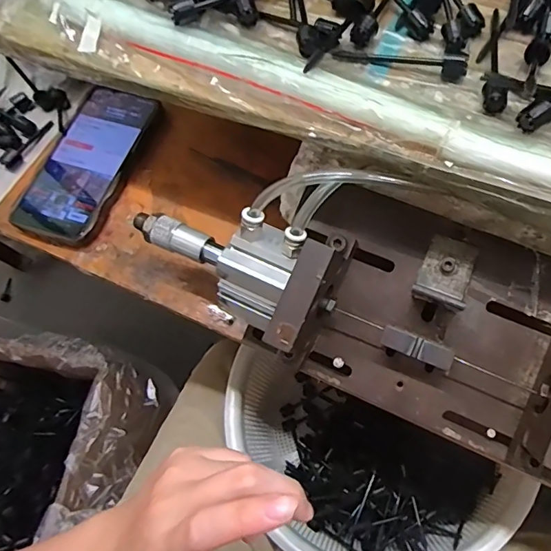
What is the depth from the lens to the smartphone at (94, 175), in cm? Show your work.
Edges: (134, 95), (43, 238)
Real size across the view ≈ 16.0 cm
Apparent size = √((134 − 43)² + (238 − 95)²) = 169 px
Focal length ≈ 470 px
Depth = focal length × real size / apparent size = 470 × 16.0 / 169 = 44.5 cm
